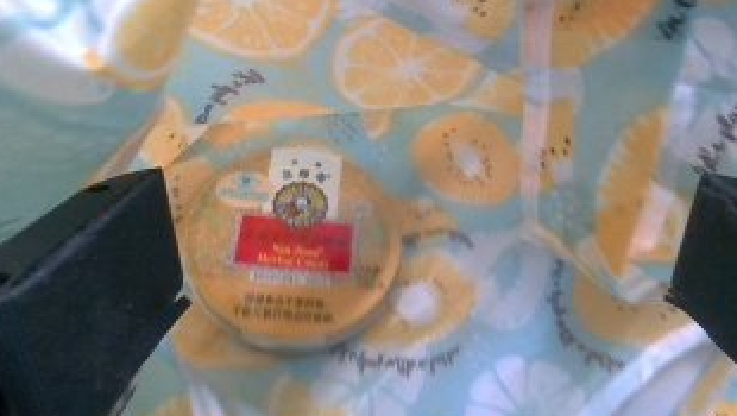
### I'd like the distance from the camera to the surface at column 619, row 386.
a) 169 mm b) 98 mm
a

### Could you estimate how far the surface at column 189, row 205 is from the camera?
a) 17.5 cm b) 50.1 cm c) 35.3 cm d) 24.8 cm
a

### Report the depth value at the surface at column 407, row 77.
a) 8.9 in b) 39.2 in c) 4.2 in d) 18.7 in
a

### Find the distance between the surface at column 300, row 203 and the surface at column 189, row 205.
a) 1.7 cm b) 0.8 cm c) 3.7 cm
c

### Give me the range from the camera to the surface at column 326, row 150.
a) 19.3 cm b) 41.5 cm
a

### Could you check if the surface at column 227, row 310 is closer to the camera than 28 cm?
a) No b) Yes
b

